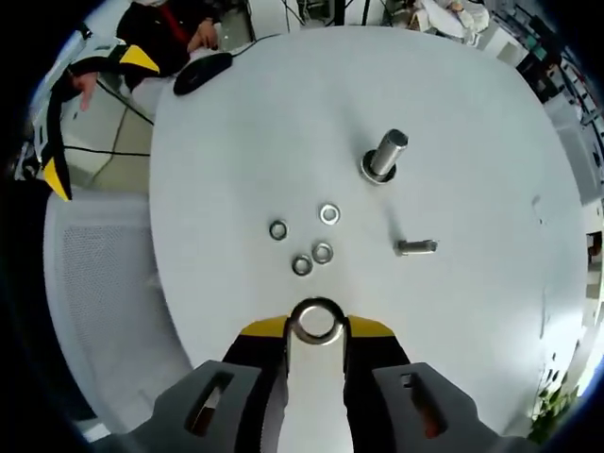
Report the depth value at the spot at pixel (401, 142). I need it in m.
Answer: About 0.125m.
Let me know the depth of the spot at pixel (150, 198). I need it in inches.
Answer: About 8.0in.
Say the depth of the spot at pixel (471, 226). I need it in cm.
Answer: About 18.0cm.
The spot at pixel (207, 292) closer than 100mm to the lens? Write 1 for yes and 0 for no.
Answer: 0
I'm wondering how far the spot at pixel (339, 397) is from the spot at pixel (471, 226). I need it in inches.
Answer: About 9.8in.
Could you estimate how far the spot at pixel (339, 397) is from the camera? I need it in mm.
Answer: About 164mm.
